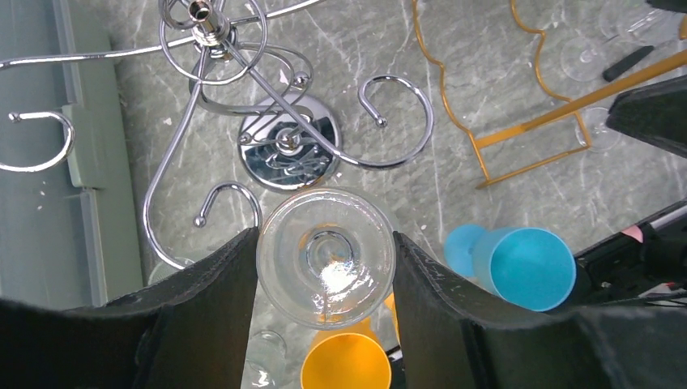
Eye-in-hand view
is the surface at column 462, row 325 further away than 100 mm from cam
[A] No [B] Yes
A
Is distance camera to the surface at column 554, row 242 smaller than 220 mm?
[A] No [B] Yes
A
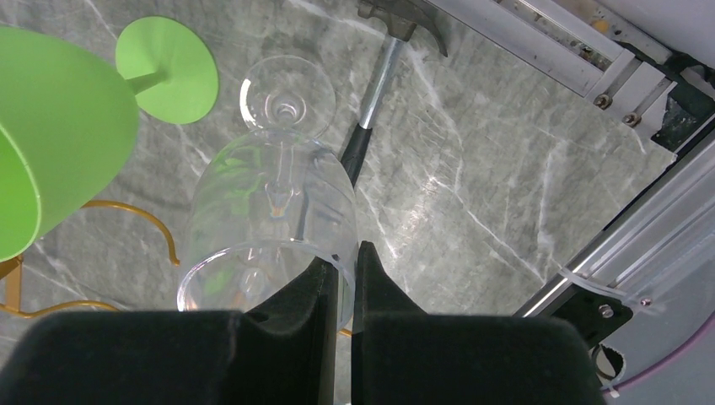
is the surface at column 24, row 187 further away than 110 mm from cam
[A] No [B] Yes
B
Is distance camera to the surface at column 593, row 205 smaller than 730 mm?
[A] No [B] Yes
B
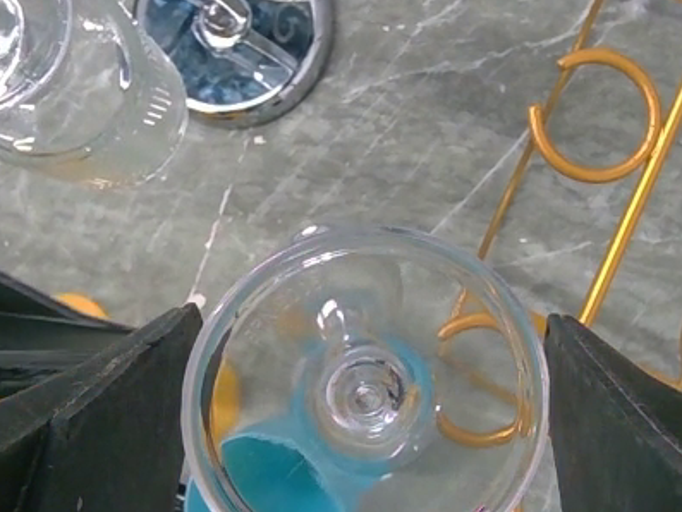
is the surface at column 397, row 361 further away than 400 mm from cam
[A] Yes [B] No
B
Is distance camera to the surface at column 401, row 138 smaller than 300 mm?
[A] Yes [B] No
B
